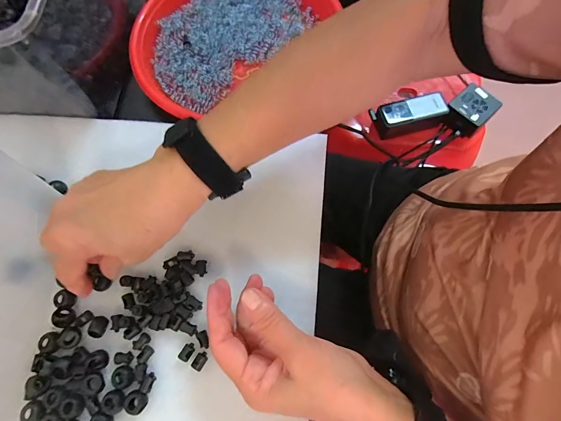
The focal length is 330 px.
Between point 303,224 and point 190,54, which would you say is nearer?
point 303,224

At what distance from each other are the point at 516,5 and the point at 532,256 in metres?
0.156

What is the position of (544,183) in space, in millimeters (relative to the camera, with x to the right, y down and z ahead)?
(180, -18, 226)

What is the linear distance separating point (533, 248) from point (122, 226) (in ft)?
0.911

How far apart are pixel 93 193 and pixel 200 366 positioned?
0.160 m

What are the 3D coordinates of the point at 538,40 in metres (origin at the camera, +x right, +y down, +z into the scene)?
(0.144, -0.095, 0.185)

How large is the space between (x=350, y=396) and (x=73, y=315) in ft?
0.792

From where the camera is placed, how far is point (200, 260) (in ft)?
0.988

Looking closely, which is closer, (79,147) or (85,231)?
(85,231)

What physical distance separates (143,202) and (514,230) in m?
0.266

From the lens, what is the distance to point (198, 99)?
1.205ft

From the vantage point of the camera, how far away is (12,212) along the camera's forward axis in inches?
11.33

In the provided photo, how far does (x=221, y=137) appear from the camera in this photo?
0.220m

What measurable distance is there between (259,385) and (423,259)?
19.8 centimetres

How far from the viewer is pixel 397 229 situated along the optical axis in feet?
1.295

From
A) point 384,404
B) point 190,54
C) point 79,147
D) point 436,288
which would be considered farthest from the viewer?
point 190,54

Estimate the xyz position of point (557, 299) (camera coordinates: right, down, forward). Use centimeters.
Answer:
(17.1, 5.5, 20.3)

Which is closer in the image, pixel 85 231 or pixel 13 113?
pixel 85 231

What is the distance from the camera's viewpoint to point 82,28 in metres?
0.315

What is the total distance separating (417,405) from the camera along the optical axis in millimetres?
242

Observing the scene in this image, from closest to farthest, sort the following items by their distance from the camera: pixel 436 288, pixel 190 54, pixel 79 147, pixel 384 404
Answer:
pixel 384 404 → pixel 436 288 → pixel 79 147 → pixel 190 54

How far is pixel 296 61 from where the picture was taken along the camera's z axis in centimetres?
22.9

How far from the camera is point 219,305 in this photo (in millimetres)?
253
